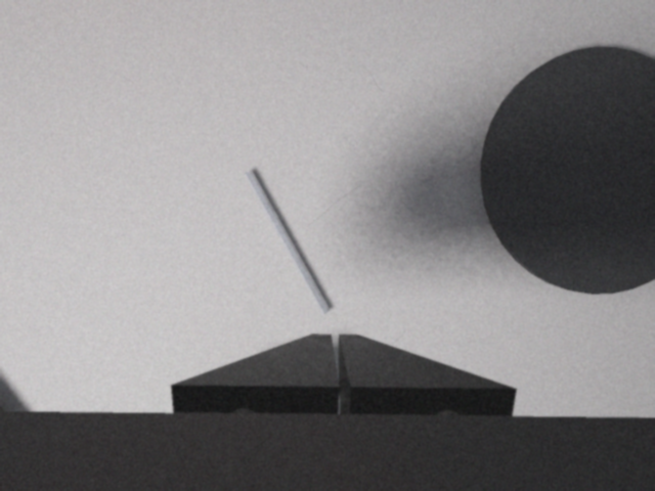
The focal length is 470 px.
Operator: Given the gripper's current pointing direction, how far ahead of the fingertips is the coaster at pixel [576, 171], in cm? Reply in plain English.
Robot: Only counting the approach direction, the coaster at pixel [576, 171] is forward of the fingertip plane by 6.8 cm.
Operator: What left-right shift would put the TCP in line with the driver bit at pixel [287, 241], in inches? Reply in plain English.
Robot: The side-to-side move that centers the gripper on the driver bit at pixel [287, 241] is 0.7 in to the left.
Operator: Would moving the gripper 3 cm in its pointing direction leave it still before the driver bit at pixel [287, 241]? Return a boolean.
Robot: true
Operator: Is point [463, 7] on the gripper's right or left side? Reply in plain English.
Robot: To grasp point [463, 7], the jaws have to slide right.
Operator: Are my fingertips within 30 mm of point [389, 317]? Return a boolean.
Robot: false
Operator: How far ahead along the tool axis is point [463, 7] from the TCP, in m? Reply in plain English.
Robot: Looking down the gripper's axis, the fingertips are behind point [463, 7] by 0.085 m.
